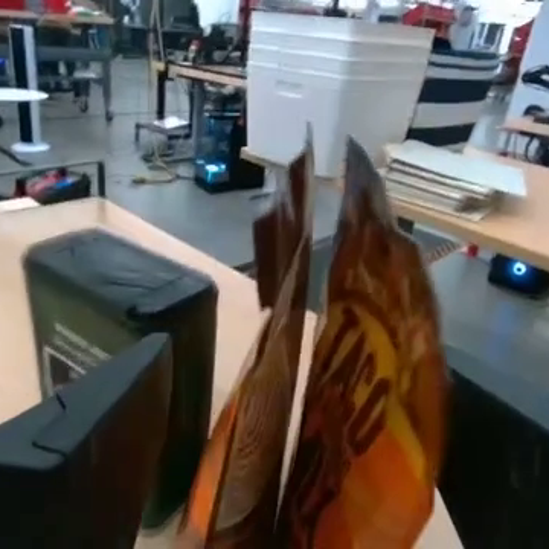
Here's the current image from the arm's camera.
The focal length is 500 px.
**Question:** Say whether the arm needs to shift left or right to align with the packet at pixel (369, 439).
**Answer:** right

